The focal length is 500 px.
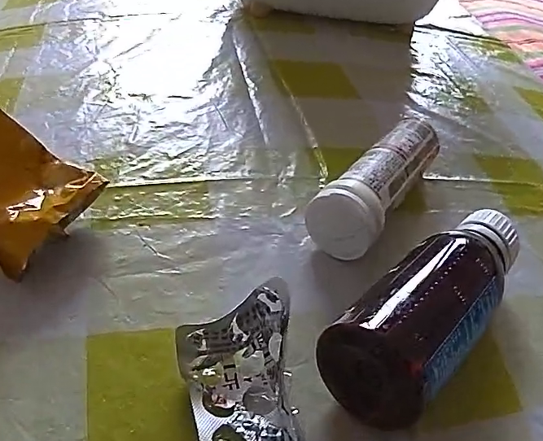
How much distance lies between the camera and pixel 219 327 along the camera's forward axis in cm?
17.4

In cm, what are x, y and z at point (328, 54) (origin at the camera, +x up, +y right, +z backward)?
(13.2, 4.6, -38.2)

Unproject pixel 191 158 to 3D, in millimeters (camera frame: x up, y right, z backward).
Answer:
(34, -41, -265)

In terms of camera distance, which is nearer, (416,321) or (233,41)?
(416,321)

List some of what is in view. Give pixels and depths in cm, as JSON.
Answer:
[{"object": "crumpled orange wrapper", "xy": [18, 195], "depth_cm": 19.9}, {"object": "silver blister pack", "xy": [256, 423], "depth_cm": 15.7}, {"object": "brown medicine bottle", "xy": [417, 329], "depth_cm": 15.4}, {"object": "white pill tube", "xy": [371, 189], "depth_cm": 21.6}]

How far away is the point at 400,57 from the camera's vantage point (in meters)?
0.402

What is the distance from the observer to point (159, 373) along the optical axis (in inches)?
6.78

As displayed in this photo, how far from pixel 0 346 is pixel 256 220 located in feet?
0.413

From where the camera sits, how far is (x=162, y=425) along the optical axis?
158 millimetres

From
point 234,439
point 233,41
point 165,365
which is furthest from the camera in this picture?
point 233,41

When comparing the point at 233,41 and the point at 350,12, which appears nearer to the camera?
the point at 233,41

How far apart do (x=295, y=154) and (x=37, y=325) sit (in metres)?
0.163

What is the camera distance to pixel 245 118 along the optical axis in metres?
0.298

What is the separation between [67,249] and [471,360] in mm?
182

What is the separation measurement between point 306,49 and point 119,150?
0.192 m

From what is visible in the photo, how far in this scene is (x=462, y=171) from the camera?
0.957 ft

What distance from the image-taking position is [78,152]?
0.261m

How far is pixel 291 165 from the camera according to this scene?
269 mm
